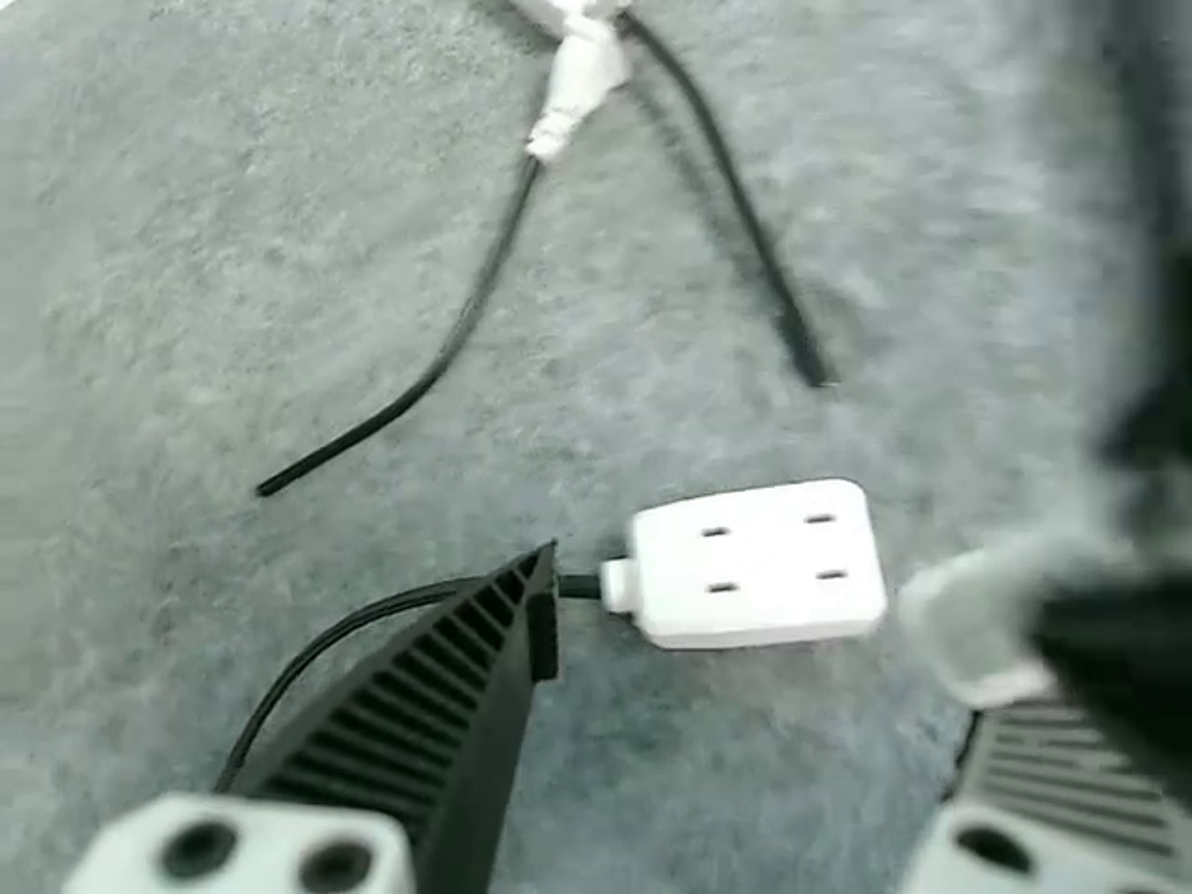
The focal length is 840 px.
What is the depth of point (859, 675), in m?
0.179
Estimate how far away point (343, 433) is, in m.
0.234
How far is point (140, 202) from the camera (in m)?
0.287
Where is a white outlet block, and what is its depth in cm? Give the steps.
Position in the image: (755, 565)
Opposite edges: (603, 584), (877, 553)
Apparent size = √((877 - 603)² + (584 - 553)²) = 276 px
Actual size ≈ 5.8 cm
Depth = focal length · actual size / apparent size = 840 · 5.8 / 276 = 17.7 cm
